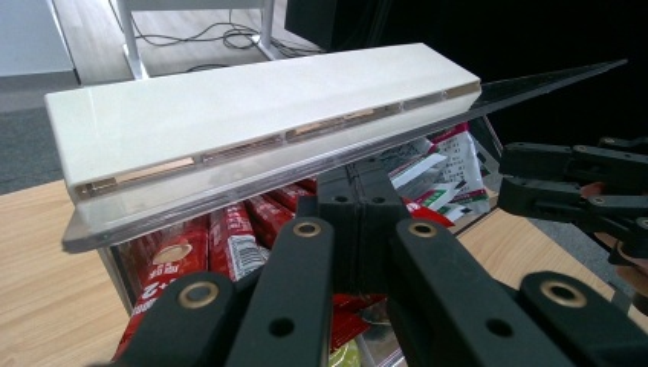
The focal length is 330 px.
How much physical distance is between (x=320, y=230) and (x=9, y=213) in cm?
46.0

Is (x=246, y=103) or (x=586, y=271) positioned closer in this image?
(x=246, y=103)

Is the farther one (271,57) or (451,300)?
(271,57)

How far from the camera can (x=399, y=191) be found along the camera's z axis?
20.9cm

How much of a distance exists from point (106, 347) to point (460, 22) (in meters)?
1.468

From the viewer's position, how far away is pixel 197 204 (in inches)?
3.82

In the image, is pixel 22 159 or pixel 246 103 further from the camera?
pixel 22 159

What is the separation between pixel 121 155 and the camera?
5.29 inches

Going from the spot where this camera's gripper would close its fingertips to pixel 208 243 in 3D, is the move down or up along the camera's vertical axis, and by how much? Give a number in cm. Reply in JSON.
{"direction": "down", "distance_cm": 2.0}

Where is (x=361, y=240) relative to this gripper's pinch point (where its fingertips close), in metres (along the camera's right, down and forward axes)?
(0.000, 0.008, -0.024)

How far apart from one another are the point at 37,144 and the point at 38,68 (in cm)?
41.5

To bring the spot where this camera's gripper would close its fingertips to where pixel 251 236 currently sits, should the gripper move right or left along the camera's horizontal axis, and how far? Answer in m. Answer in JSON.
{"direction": "left", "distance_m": 0.041}

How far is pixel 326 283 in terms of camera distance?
0.060 meters

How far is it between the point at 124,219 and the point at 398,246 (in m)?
0.072

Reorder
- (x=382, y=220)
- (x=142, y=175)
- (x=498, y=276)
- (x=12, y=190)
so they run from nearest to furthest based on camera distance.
1. (x=382, y=220)
2. (x=142, y=175)
3. (x=498, y=276)
4. (x=12, y=190)

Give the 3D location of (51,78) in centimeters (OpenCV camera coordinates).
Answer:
(-116.7, -45.0, 140.7)

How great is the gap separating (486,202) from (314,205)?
0.174 m

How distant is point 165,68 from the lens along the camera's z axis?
173.9 cm

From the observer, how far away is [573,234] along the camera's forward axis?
1420 mm

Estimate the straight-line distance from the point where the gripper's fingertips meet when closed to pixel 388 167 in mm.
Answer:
116

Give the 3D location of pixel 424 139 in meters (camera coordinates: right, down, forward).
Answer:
(0.074, -0.033, 0.247)

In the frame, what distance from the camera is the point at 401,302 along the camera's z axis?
0.078 m

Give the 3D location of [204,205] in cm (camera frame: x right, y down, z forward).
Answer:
(-3.5, 0.6, 9.8)

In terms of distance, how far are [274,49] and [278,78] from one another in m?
2.090

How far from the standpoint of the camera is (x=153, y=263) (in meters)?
0.134

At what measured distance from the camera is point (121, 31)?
1879 millimetres

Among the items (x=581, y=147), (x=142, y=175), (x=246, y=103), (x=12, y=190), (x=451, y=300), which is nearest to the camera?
(x=451, y=300)
